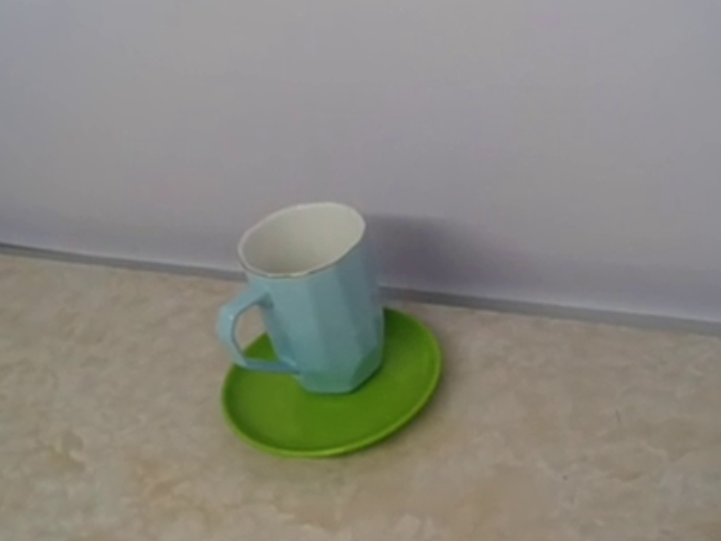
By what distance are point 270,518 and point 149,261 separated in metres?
0.38

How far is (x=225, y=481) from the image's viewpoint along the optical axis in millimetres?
571

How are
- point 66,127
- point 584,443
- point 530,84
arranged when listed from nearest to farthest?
point 584,443 < point 530,84 < point 66,127

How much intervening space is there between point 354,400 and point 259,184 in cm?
21.9

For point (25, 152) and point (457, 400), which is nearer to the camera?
point (457, 400)

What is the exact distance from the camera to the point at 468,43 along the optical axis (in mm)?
581

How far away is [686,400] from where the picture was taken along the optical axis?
54.7 centimetres

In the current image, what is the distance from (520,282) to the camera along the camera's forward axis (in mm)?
681

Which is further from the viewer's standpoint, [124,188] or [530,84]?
[124,188]

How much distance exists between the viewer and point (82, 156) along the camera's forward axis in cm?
80.9

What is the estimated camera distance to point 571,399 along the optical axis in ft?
1.87

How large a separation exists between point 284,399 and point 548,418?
0.18 m

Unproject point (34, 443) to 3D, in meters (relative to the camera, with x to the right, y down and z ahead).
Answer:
(-0.237, 0.125, 0.638)

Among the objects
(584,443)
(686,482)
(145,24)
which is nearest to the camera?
(686,482)

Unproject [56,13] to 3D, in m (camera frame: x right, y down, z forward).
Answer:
(-0.251, -0.211, 0.718)

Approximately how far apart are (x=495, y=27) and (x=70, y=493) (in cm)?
41.4

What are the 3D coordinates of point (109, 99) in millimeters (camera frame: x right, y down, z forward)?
(-212, -144, 751)

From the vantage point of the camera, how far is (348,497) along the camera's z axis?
0.54 m

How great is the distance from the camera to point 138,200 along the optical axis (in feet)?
2.66

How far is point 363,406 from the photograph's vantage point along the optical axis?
59.5 centimetres

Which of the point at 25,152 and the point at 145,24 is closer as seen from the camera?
the point at 145,24

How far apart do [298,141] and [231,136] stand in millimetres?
62

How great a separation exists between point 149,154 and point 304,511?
0.37 meters
